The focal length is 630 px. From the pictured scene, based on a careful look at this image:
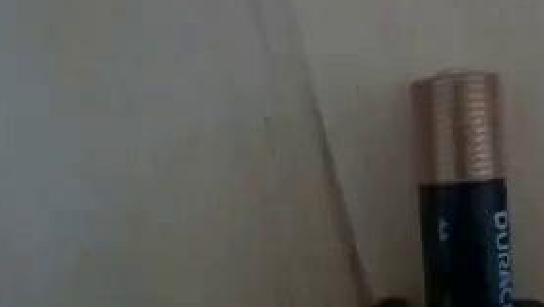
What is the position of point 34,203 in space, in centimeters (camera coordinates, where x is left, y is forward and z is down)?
(3.6, 10.5, 0.8)

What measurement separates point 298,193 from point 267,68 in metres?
0.020

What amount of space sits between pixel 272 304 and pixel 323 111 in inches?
1.24

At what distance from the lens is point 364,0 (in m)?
0.099

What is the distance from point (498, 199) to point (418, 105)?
1.8cm

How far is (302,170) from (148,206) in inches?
0.96

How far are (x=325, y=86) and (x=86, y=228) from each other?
4.3 cm

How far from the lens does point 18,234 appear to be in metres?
0.105

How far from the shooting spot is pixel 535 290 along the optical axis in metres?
0.095

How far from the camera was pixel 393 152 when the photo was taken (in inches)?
3.86

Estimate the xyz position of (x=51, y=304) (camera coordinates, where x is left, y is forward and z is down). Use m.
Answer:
(0.034, 0.104, 0.024)

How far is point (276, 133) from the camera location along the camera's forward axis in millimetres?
100

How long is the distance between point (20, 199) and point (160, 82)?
0.028 m

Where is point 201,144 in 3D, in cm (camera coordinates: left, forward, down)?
(1.0, 10.2, -0.1)

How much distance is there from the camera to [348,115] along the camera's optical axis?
9.9 cm

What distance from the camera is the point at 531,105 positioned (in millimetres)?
95

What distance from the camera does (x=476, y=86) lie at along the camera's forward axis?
8.6cm

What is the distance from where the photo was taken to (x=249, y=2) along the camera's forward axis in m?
0.101
